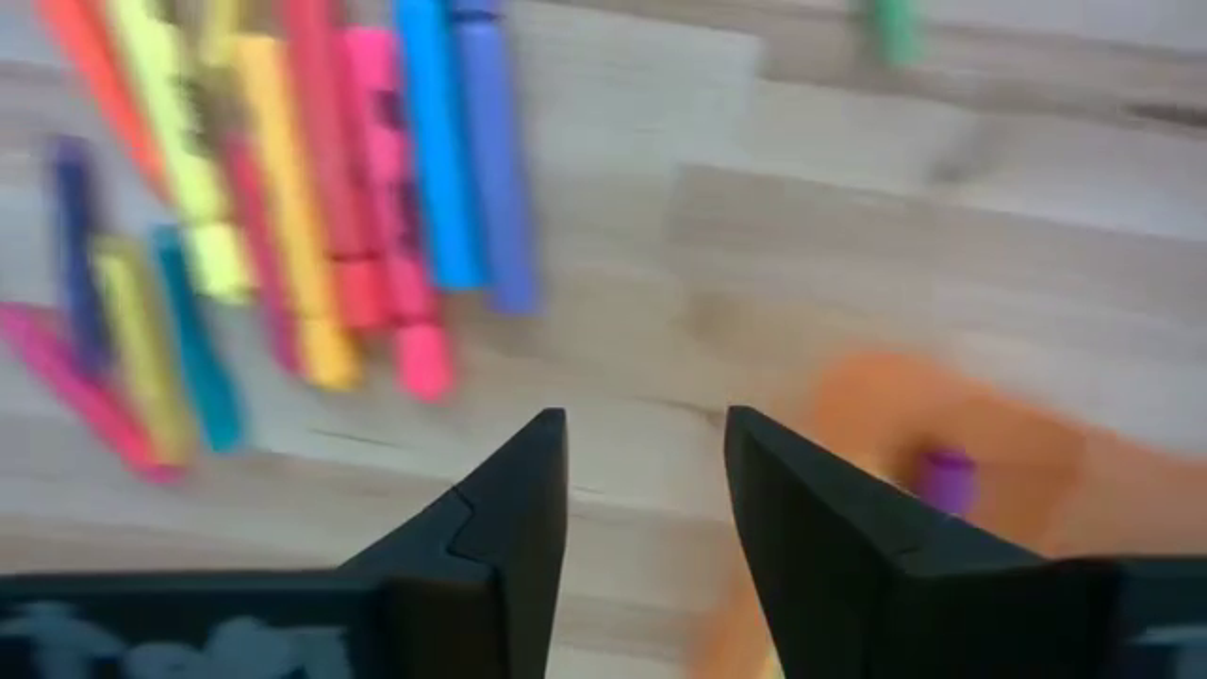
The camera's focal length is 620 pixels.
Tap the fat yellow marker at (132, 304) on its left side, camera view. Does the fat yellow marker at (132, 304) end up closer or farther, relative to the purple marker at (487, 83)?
closer
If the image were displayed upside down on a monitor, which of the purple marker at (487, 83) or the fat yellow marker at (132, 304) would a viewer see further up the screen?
the fat yellow marker
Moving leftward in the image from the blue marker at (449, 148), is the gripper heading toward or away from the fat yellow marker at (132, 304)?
toward
